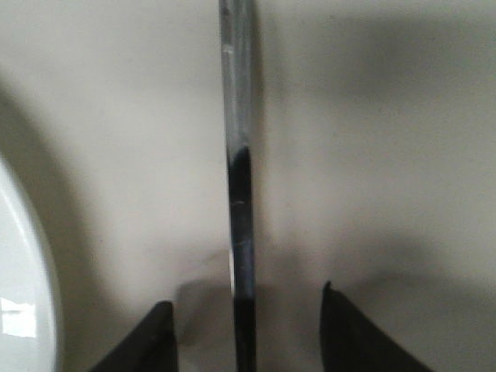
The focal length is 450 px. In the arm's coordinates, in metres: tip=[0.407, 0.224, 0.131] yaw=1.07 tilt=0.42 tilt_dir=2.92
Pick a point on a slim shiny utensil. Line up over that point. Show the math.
Slim shiny utensil: pixel (237, 143)
Where the gripper would land: (256, 323)
Gap right in the picture ~ -0.004 m
Gap up in the picture ~ 0.051 m
Picture right, in the arm's axes = (cos(yaw), sin(yaw)) = (cos(1.07), sin(1.07)) = (0.480, 0.877)
Picture up, in the arm's axes = (-sin(yaw), cos(yaw)) = (-0.877, 0.480)
Move = gap right * picture right + gap up * picture up = -0.004 * (0.480, 0.877) + 0.051 * (-0.877, 0.480) = (-0.047, 0.021) m
New position = tip + move = (0.407, 0.224) + (-0.047, 0.021) = (0.360, 0.245) m
Length of the move = sqrt((-0.047)**2 + 0.021**2) = 0.051 m
Lined up before moving (within 0.02 m)? 0.051 >= 0.02, so no
